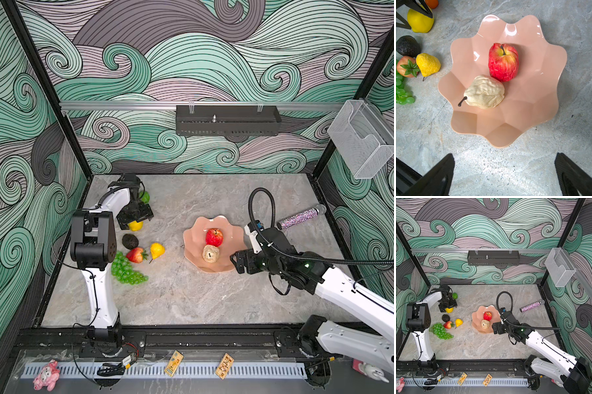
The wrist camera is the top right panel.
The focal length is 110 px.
<question>How far does the arm still need to advance before the fingertips are even with the salmon-pink fruit bowl @ [538, 93]?</question>
<answer>5.2 in</answer>
<question>The salmon-pink fruit bowl @ [538, 93] sideways from the fingers: how far?</question>
<answer>right by 2.7 in</answer>
